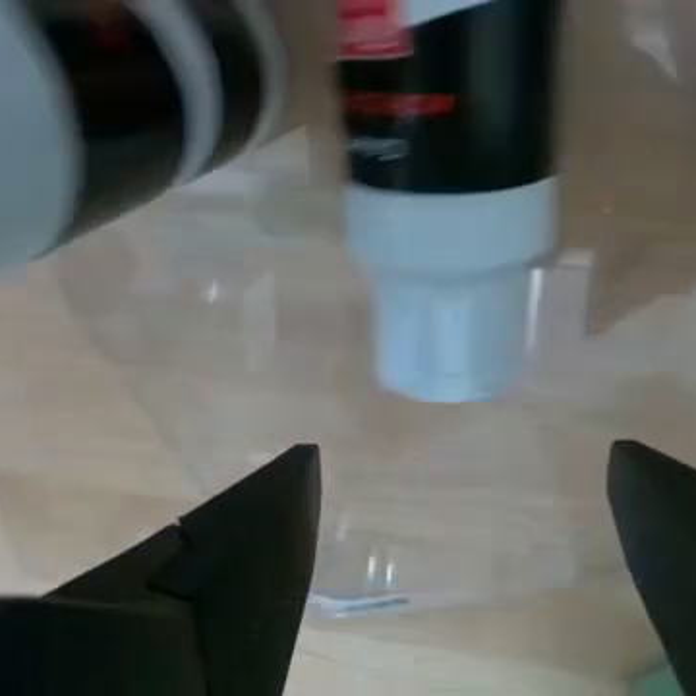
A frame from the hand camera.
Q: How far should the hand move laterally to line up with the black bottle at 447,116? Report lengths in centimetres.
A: 0.5 cm to the left
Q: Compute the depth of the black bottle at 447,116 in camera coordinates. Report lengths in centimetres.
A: ~7.6 cm
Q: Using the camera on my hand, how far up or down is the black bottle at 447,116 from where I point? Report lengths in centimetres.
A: 5.7 cm up
